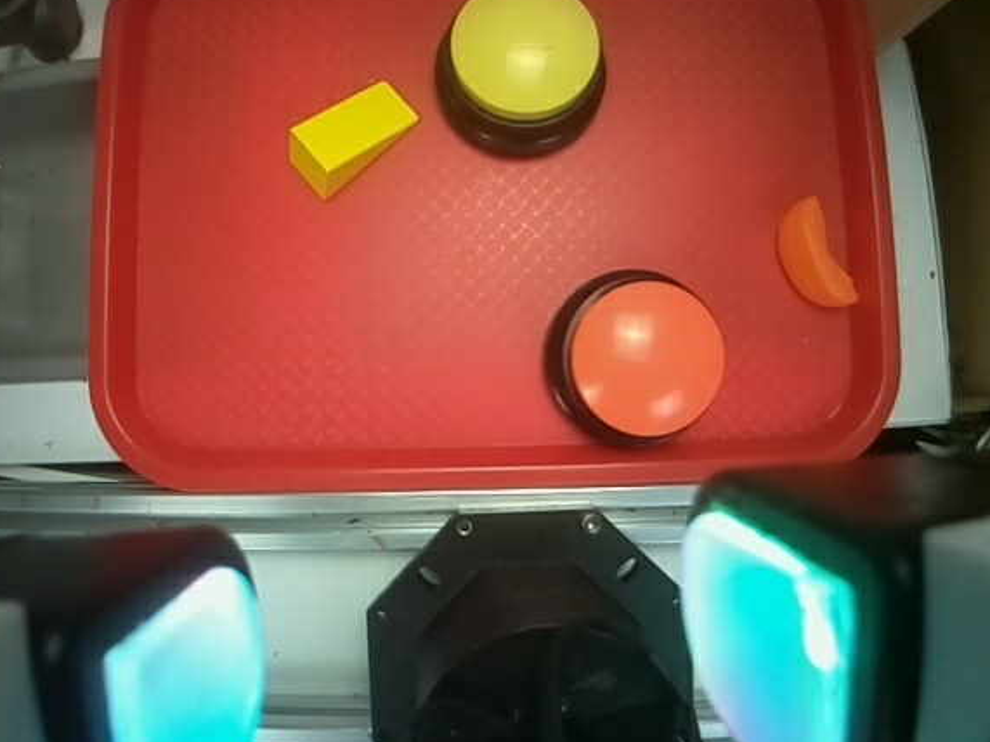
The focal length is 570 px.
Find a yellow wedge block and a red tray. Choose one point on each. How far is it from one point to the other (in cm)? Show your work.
Yellow wedge block: pixel (352, 136), depth: about 27.2 cm
Red tray: pixel (196, 384), depth: about 27.8 cm
Difference across the image: about 14.3 cm
Depth difference = 27.8 - 27.2 = 0.6 cm
Total distance = sqrt(difference across the image^2 + depth difference^2) = sqrt(14.3^2 + 0.6^2) = 14.3 cm
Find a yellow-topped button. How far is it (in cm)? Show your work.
Position in the image: (524, 51)
Edge pixels: (448, 52), (600, 52)
Apparent size = 600 - 448 = 152 px
Actual size: about 7.1 cm
Distance = focal length * actual size / apparent size = 570 * 7.1 / 152 = 26.6 cm
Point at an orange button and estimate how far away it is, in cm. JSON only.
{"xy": [645, 357], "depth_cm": 25.2}
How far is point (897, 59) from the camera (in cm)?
29.4
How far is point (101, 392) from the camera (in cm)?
26.3
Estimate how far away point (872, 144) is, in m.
0.28
